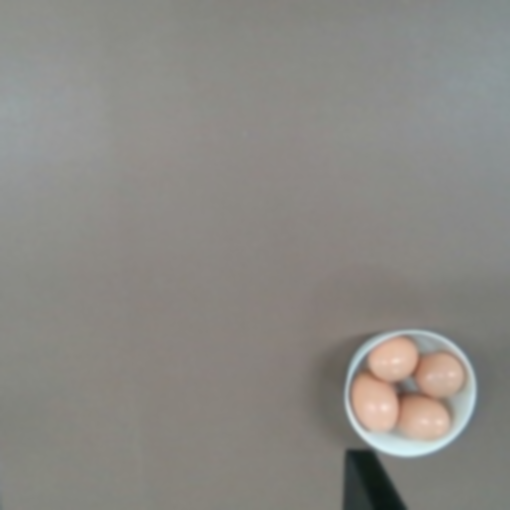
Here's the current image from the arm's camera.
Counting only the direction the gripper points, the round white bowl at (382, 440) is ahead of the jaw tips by fourteen inches.
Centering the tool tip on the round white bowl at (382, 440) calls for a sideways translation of seven inches to the right.
